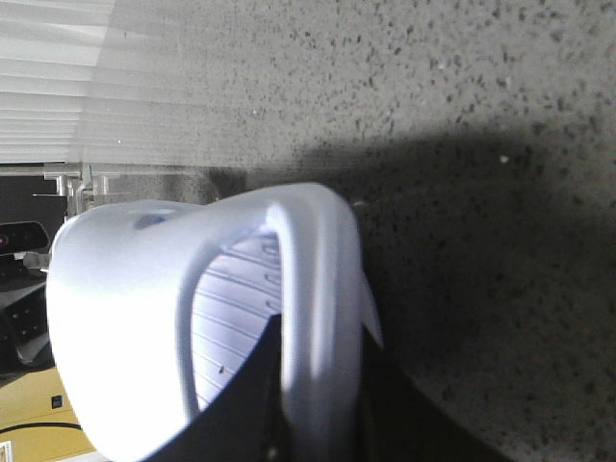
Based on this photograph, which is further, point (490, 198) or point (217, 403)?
point (490, 198)

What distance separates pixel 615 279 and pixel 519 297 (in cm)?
2.3

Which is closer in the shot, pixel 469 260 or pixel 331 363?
pixel 331 363

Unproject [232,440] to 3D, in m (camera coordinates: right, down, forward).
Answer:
(-0.010, 0.030, 0.066)

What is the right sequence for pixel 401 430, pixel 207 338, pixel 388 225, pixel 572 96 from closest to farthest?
pixel 401 430, pixel 572 96, pixel 388 225, pixel 207 338

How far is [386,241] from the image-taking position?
0.511 feet

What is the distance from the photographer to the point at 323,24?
0.605 ft

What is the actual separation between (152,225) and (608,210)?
0.130m

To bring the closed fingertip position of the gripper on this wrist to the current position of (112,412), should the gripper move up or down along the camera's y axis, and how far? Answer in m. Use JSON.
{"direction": "down", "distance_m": 0.035}

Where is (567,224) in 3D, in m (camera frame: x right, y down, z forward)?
(0.056, 0.001, 0.102)

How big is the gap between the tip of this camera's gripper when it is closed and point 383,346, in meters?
0.049

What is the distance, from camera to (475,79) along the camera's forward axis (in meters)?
0.122

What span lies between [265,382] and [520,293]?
0.066 meters

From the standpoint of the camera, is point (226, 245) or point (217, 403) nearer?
point (217, 403)

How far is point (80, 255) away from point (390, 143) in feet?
0.386

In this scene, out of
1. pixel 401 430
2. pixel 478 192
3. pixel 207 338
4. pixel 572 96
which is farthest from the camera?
pixel 207 338

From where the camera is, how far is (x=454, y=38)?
127 millimetres

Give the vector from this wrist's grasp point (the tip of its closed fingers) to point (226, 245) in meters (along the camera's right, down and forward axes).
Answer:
(-0.025, -0.025, 0.013)

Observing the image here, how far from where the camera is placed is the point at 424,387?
0.467 feet

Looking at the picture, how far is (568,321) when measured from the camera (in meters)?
0.103

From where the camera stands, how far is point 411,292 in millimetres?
146

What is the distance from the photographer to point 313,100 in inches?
7.60

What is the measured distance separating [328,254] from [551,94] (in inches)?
2.35

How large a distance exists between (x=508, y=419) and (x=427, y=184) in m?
0.064

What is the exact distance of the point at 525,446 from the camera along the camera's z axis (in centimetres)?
11.3

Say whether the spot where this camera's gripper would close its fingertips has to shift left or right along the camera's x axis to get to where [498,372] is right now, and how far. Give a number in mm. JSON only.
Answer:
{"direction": "right", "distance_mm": 45}

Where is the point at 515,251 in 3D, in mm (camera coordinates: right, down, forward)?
(50, 8, 114)
